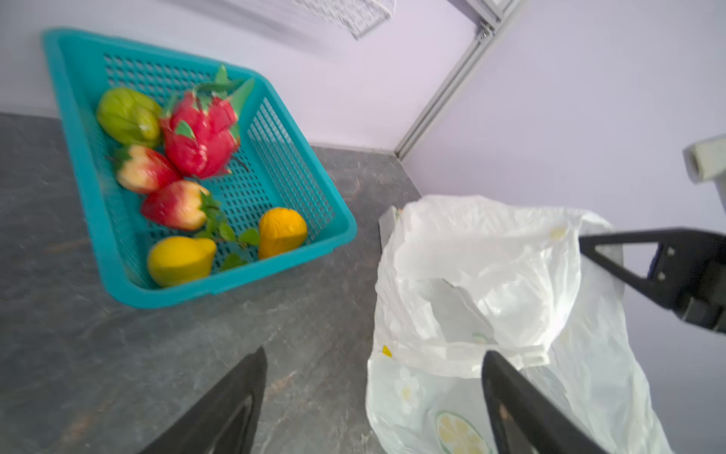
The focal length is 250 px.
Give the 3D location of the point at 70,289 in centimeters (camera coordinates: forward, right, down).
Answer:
(25.8, -30.0, 6.2)

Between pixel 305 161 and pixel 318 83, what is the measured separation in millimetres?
217

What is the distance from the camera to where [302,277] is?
1.313 ft

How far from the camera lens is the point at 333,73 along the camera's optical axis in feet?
1.743

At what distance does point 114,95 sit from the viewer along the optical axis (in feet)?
1.081

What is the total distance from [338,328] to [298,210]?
7.36 inches

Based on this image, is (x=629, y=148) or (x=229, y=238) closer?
(x=229, y=238)

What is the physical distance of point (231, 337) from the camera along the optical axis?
1.005 ft

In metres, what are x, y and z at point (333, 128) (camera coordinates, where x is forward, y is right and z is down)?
(0.646, -0.086, -0.225)

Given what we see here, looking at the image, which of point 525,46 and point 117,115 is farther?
point 525,46

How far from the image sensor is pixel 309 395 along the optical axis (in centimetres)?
31.4

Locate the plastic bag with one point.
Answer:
(471,275)

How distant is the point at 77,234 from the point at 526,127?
0.814 metres

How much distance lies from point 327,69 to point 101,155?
38.7 centimetres

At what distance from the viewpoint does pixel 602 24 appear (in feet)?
1.664

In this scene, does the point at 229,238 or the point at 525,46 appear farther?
the point at 525,46

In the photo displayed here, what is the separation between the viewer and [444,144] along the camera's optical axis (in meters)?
0.763

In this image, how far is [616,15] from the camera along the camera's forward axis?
49.3 centimetres
